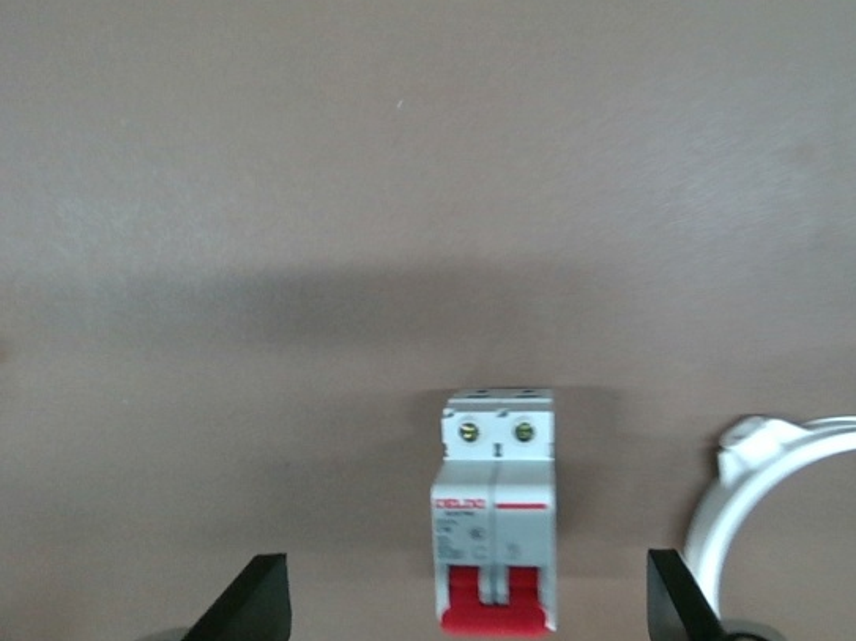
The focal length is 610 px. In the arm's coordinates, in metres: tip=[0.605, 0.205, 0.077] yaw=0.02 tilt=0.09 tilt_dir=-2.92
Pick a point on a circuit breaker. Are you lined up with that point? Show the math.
Circuit breaker: at (494, 534)
Going straight down, the gripper lands at: (475, 537)
Offset right in the picture ≈ 0.005 m
Offset up in the picture ≈ 0.001 m
Picture right, in the arm's axes = (cos(yaw), sin(yaw)) = (cos(0.02), sin(0.02)) = (1.000, 0.020)
Picture up, in the arm's axes = (-sin(yaw), cos(yaw)) = (-0.020, 1.000)
Move = offset right × picture right + offset up × picture up = 0.005 × (1.000, 0.020) + 0.001 × (-0.020, 1.000) = (0.005, 0.001) m
Target = tip + move = (0.605, 0.205) + (0.005, 0.001) = (0.610, 0.206) m
Distance to move = √(0.005² + 0.001²) = 0.005 m
Lined up (within 0.02 m)? 0.005 < 0.02, so yes
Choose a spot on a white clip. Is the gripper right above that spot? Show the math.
White clip: at (818, 479)
Going straight down, the gripper lands at: (475, 537)
Offset right in the picture ≈ 0.124 m
Offset up in the picture ≈ -0.003 m
Picture right, in the arm's axes = (cos(yaw), sin(yaw)) = (cos(0.02), sin(0.02)) = (1.000, 0.020)
Picture up, in the arm's axes = (-sin(yaw), cos(yaw)) = (-0.020, 1.000)
Move = offset right × picture right + offset up × picture up = 0.124 × (1.000, 0.020) + (-0.003) × (-0.020, 1.000) = (0.124, -0.001) m
Target = tip + move = (0.605, 0.205) + (0.124, -0.001) = (0.729, 0.204) m
Distance to move = √(0.124² + (-0.001)²) = 0.124 m
Lined up (within 0.02 m)? 0.124 ≥ 0.02, so no
